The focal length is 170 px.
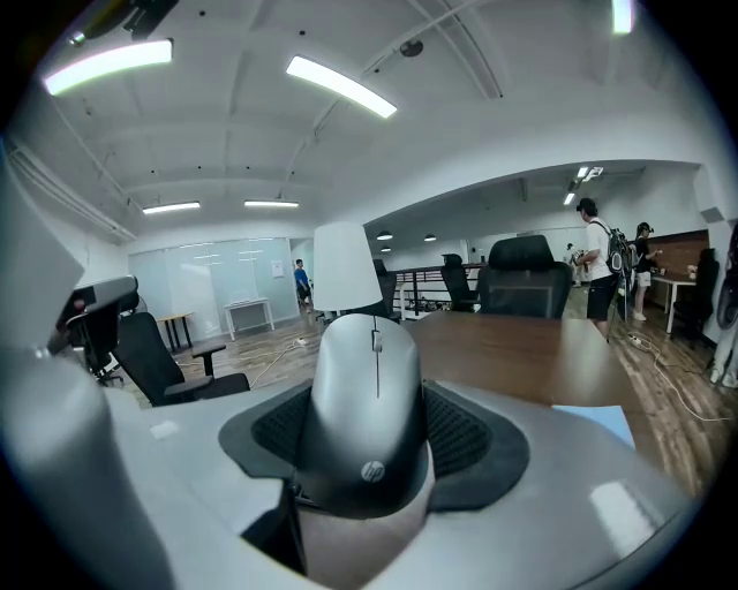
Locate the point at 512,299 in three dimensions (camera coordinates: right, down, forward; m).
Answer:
(0.789, 0.023, 0.799)

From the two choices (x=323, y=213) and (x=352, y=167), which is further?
(x=323, y=213)

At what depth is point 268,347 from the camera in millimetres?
2809

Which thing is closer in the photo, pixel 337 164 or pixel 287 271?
pixel 337 164

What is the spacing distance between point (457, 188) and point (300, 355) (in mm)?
3484

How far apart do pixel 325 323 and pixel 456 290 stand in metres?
2.951

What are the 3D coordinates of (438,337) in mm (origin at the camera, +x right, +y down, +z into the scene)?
(270, 165, 639)

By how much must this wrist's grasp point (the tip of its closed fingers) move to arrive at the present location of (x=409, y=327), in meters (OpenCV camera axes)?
(0.197, 0.102, 0.688)

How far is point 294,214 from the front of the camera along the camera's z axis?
4984mm

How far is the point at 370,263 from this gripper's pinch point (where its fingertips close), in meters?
0.278

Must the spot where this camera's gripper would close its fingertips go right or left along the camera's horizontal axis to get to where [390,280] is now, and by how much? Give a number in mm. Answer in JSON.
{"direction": "right", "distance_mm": 218}

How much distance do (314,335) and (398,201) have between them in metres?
3.111

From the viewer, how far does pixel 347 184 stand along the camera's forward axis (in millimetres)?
4043

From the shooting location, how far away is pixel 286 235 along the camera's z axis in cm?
487.7

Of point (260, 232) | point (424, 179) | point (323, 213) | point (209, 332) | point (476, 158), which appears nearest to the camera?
point (476, 158)

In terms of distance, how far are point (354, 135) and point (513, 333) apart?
400.7cm

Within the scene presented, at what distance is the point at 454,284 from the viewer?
200.2cm

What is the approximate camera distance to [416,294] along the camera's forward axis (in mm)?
3475

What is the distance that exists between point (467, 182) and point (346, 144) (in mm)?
2576

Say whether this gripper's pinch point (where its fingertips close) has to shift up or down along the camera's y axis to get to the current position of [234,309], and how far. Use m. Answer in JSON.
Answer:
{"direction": "down", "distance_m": 0.337}

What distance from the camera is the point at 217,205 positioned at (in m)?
3.515

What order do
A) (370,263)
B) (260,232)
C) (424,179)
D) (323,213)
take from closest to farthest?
(370,263), (424,179), (260,232), (323,213)

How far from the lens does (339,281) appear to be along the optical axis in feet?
1.115

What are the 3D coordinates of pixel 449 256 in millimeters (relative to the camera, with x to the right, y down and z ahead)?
(1007, -486, 2054)

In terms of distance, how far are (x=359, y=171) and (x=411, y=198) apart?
1717 mm

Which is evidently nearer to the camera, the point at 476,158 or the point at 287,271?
the point at 476,158

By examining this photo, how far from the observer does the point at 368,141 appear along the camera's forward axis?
114.76 inches
